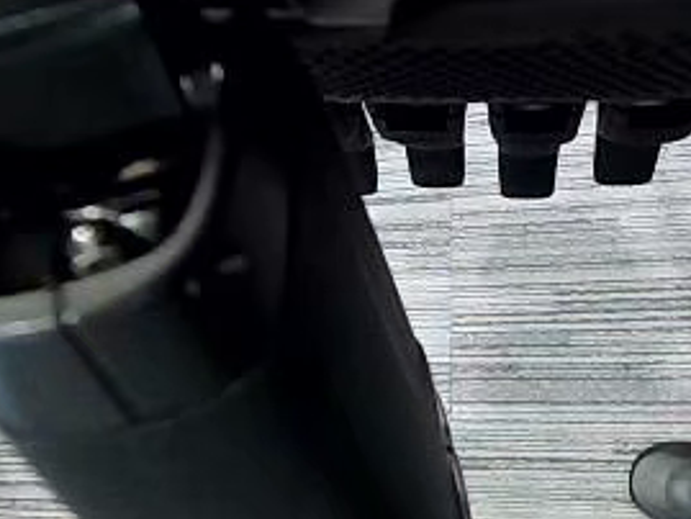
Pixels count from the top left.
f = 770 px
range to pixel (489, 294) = 65 centimeters
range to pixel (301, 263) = 6 centimeters
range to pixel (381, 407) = 7 centimeters
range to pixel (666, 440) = 56 centimeters
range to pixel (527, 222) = 64 centimeters
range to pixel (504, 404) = 62 centimeters
